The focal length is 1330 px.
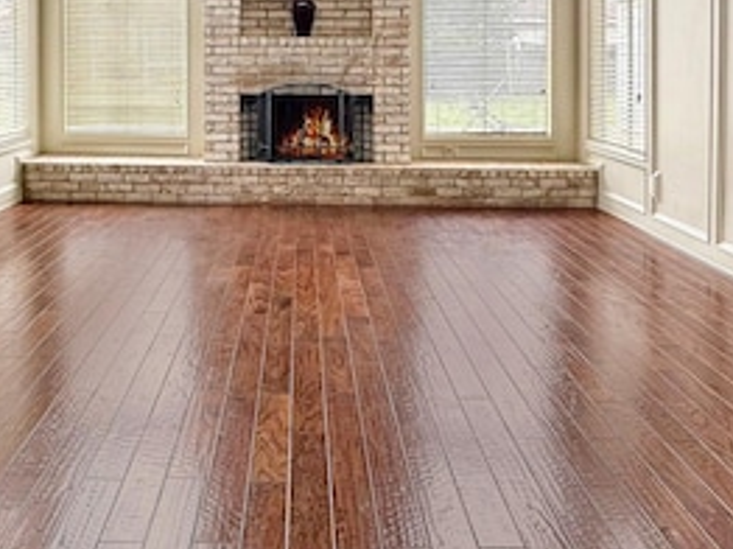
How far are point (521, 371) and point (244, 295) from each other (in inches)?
77.8

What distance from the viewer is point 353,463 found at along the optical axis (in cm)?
378

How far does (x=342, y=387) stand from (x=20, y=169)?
6.84 metres

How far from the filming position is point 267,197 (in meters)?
11.0

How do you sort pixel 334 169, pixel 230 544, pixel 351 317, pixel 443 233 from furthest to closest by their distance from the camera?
pixel 334 169, pixel 443 233, pixel 351 317, pixel 230 544

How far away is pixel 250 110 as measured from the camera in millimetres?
11441

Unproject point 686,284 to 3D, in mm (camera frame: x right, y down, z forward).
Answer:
(1684, 51, 7189)

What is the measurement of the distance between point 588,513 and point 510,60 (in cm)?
862

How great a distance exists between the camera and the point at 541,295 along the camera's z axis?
22.1ft

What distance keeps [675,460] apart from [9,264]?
15.2 feet

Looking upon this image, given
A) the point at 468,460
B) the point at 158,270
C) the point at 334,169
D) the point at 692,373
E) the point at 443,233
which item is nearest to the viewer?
the point at 468,460

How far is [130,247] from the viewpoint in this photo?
8238 mm

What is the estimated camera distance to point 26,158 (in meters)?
11.0

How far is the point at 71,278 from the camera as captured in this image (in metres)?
7.00

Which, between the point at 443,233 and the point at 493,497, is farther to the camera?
the point at 443,233

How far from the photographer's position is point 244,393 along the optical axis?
4.56 meters

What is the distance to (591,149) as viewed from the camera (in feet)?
36.8

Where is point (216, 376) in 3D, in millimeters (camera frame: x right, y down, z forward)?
(-547, 372, 4799)

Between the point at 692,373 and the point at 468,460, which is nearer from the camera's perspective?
the point at 468,460

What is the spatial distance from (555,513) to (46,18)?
9.15 m

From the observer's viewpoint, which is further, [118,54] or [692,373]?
[118,54]

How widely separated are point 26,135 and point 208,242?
319 cm

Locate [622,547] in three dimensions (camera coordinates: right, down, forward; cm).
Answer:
(59, 63, 315)
